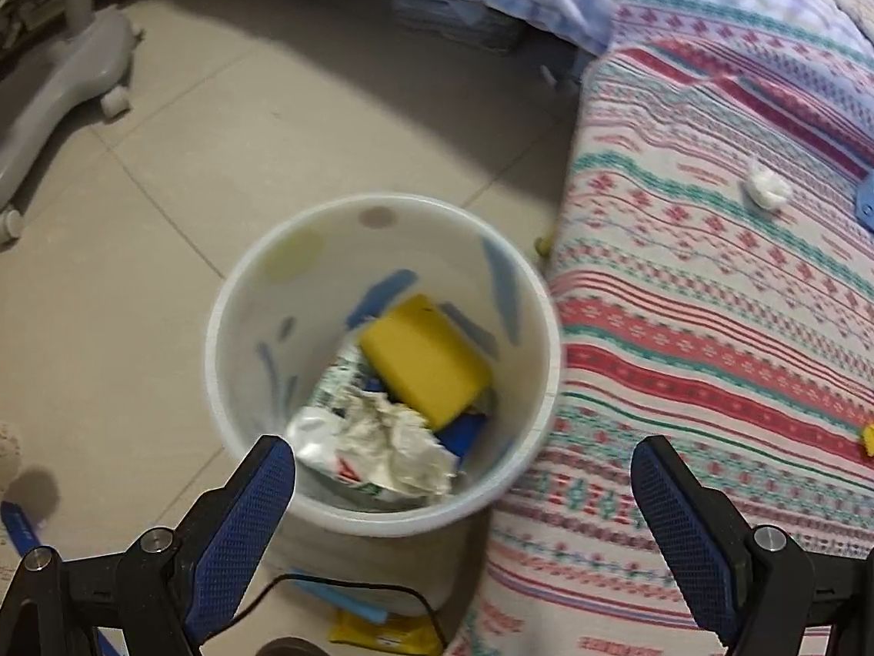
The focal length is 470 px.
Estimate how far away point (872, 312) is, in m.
0.26
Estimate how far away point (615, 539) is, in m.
0.18
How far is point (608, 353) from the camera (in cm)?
22.3
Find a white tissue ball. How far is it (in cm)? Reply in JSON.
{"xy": [767, 191], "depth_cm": 27.4}
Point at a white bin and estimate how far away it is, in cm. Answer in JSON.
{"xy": [235, 318], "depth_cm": 22.3}
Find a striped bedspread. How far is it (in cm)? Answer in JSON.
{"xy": [712, 333], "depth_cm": 23.3}
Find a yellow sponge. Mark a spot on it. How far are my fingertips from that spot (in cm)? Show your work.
Where the fingertips would meet: pixel (467, 436), depth: about 13.1 cm
Yellow sponge: pixel (423, 364), depth: about 30.6 cm
Ahead = object depth - fingertip depth = 30.6 - 13.1 = 17.5 cm
Right of the fingertips: about -2.9 cm
Down from the fingertips: about -0.2 cm
Total distance = sqrt(ahead^2 + right^2 + down^2) = sqrt(17.5^2 + (-2.9)^2 + (-0.2)^2) = 17.7 cm
